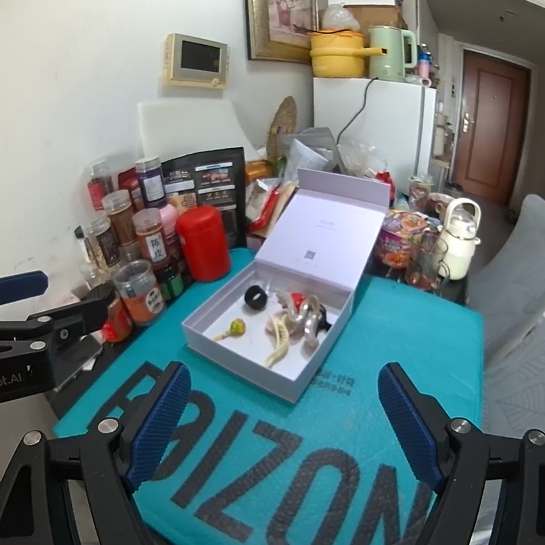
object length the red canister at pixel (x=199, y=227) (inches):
6.6
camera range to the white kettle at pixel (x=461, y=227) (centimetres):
55.9
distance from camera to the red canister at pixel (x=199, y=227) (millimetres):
578
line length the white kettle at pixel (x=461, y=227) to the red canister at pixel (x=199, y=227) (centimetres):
56.8
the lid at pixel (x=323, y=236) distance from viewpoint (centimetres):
59.5
